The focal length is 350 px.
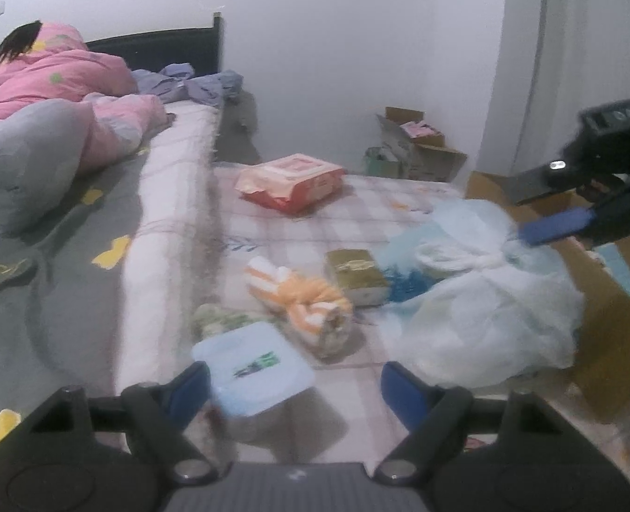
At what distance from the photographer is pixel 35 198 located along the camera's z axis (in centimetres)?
35.6

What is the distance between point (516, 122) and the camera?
156.7 cm

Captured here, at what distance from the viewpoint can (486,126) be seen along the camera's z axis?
1561 millimetres

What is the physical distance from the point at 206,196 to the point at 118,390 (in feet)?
1.085

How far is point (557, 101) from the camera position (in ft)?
4.429

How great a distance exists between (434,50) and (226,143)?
4.650ft

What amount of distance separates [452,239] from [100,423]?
332mm

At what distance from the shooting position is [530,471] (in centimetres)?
4.9

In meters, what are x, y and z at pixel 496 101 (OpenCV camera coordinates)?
(0.930, -0.807, 1.499)

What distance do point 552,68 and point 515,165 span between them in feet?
2.060

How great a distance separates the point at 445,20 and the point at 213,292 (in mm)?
2169

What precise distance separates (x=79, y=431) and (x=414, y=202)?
0.656 m

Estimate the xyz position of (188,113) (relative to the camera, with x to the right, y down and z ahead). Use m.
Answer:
(-0.434, -0.506, 1.095)

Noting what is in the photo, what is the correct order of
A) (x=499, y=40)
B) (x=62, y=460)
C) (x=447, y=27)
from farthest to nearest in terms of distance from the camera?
(x=447, y=27) → (x=499, y=40) → (x=62, y=460)

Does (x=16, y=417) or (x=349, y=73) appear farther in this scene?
(x=349, y=73)

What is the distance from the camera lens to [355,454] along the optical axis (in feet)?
0.717

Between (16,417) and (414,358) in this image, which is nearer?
(16,417)

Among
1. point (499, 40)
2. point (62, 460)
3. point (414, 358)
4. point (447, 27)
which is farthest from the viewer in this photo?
point (447, 27)

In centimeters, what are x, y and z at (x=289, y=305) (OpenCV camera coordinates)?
(-2.4, 4.5, 31.6)

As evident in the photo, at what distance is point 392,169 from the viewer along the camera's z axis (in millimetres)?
1886

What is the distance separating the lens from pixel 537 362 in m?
0.255

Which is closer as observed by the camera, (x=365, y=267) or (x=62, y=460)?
(x=62, y=460)

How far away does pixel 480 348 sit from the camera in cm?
25.9
